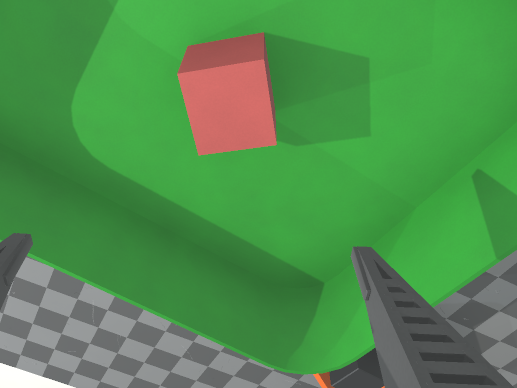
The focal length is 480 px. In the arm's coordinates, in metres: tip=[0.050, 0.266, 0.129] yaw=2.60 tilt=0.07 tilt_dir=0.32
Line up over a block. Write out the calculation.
Block: pixel (229, 94)
Going straight down, the gripper lands at: (216, 105)
Offset right in the image ≈ 0.006 m
Offset up in the image ≈ 0.006 m
Image right, in the arm's axes = (cos(yaw), sin(yaw)) = (cos(2.60), sin(2.60)) = (-0.857, 0.516)
Image up, in the arm's axes = (-sin(yaw), cos(yaw)) = (-0.516, -0.857)
Move = offset right × image right + offset up × image up = 0.006 × (-0.857, 0.516) + 0.006 × (-0.516, -0.857) = (-0.008, -0.002) m
Target = tip + move = (0.050, 0.266) + (-0.008, -0.002) = (0.042, 0.264) m
Distance to move = √((-0.008)² + (-0.002)²) = 0.008 m
Lined up already (within 0.02 m)? 0.008 < 0.02, so yes
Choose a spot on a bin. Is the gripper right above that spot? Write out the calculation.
Bin: pixel (238, 235)
Going straight down, the gripper lands at: (216, 105)
Offset right in the image ≈ 0.014 m
Offset up in the image ≈ -0.111 m
Image right, in the arm's axes = (cos(yaw), sin(yaw)) = (cos(2.60), sin(2.60)) = (-0.857, 0.516)
Image up, in the arm's axes = (-sin(yaw), cos(yaw)) = (-0.516, -0.857)
Move = offset right × image right + offset up × image up = 0.014 × (-0.857, 0.516) + (-0.111) × (-0.516, -0.857) = (0.045, 0.102) m
Target = tip + move = (0.050, 0.266) + (0.045, 0.102) = (0.095, 0.368) m
Distance to move = √(0.045² + 0.102²) = 0.111 m
Lined up (within 0.02 m)? 0.111 ≥ 0.02, so no
